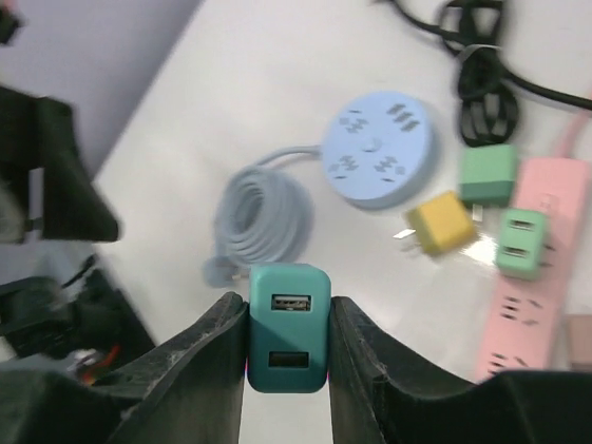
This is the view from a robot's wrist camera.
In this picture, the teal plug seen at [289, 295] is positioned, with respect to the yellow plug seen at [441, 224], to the left.
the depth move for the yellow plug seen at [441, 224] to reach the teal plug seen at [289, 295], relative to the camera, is closer
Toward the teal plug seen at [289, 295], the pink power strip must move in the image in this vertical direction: down.
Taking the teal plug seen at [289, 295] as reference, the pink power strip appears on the right side in the photo.
